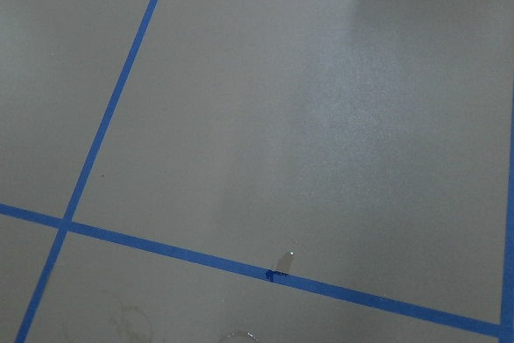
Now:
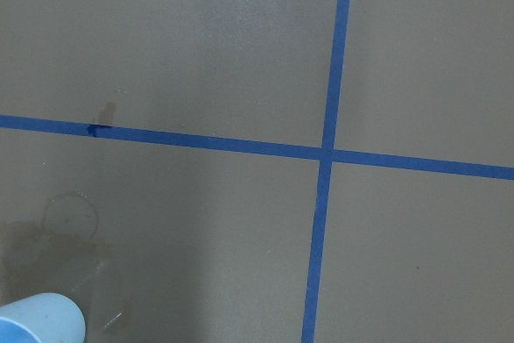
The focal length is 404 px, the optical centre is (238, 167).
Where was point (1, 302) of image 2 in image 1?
out of view
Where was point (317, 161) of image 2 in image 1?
[495, 339]
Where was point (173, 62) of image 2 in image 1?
[349, 222]
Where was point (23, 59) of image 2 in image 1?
[219, 205]
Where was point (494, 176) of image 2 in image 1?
out of view
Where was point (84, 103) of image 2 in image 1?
[265, 249]
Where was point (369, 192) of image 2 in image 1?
out of view
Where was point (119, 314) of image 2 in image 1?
out of view
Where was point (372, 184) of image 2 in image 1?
out of view
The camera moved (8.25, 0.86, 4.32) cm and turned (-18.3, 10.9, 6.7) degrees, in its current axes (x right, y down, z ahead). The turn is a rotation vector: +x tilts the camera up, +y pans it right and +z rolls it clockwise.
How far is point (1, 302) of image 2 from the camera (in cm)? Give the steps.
Same point in image 1: out of view, so can't triangulate
Estimated depth ≈ 33.1 cm
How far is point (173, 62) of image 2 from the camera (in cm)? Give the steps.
Same point in image 1: (349, 222)
Lens distortion: small
Corrected for the turn = (349, 222) rotated by (18.3, -10.9, -6.7) degrees = (268, 83)
Parallax in x = 268 - 173 = 95 px
Pixels from centre = 268 - 238 = 30 px
Depth = (focal length * move right - pixels from centre * move ahead) / parallax = (404 * 8.25 - 30 * 4.32) / 95 = (3333 - 129.6) / 95 = 3203.4 / 95 = 33.7 cm
